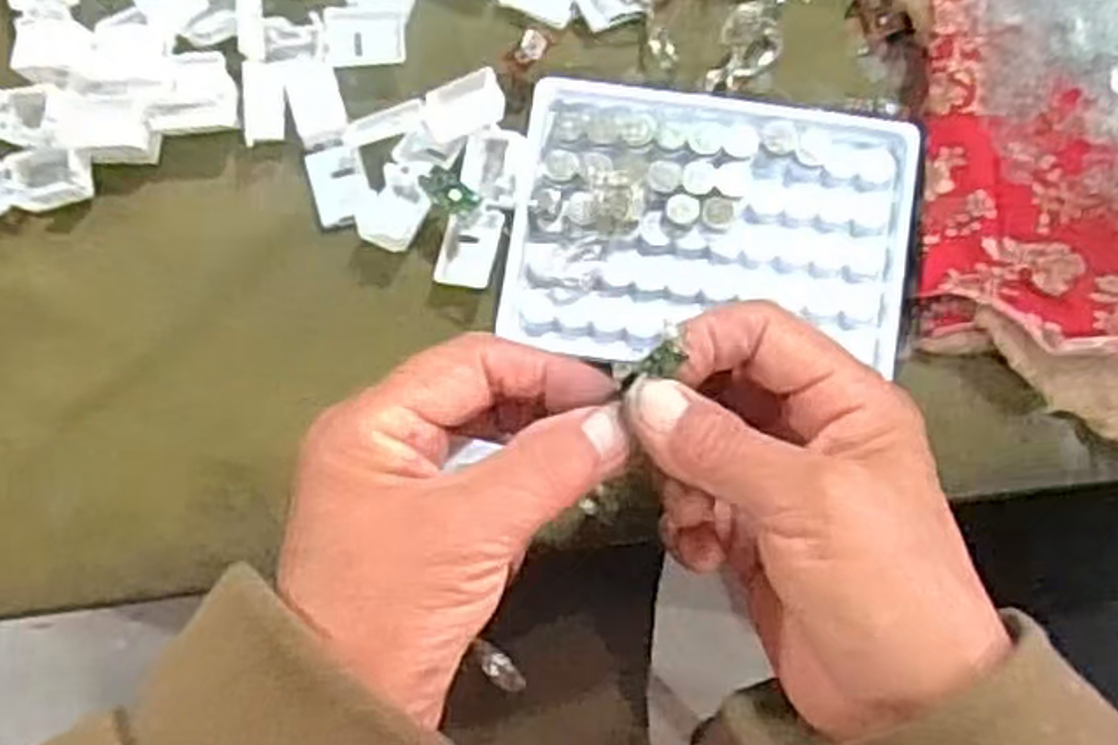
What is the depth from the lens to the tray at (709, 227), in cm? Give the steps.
Opposite edges: (514, 213), (910, 261)
Physical size across the view ≈ 13.3 cm
Size in the image = √((910 − 514)² + (261 − 213)²) = 399 px
Focal length ≈ 1110 px
Distance from the camera = focal length × physical size ÷ size in the image = 1110 × 13.3 ÷ 399 = 37.0 cm
